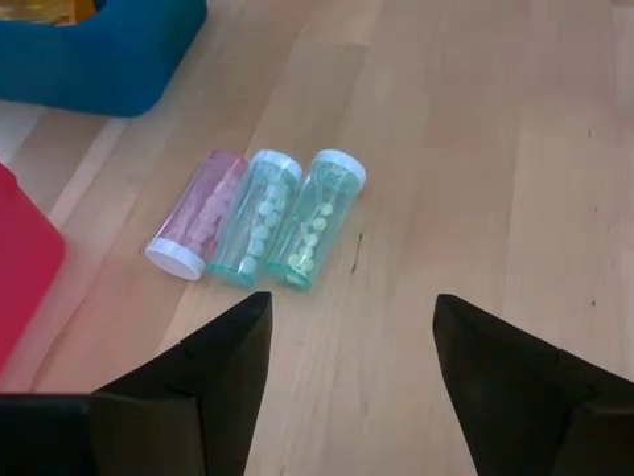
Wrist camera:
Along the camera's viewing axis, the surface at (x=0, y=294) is eighteen centimetres out.
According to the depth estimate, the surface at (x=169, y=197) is twenty-three centimetres from the camera.
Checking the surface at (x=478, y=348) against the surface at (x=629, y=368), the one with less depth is the surface at (x=478, y=348).
